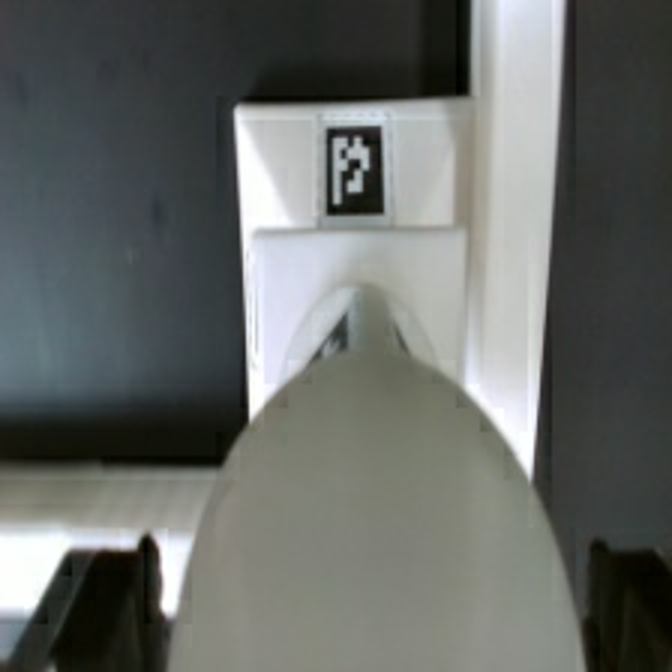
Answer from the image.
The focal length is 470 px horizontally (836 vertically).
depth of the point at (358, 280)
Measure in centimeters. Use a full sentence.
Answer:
The camera sees the point at (358, 280) at a depth of 13 centimeters.
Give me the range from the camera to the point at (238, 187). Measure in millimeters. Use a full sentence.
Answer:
The range from the camera to the point at (238, 187) is 184 millimeters.
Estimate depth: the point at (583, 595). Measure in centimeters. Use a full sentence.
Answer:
The point at (583, 595) is at a depth of 22 centimeters.
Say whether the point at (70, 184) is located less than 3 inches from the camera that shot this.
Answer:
no
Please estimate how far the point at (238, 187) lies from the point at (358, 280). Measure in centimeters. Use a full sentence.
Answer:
The Euclidean distance from the point at (238, 187) to the point at (358, 280) measures 8 centimeters.
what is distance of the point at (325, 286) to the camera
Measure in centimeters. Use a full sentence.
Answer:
The point at (325, 286) lies at roughly 13 centimeters from the camera.
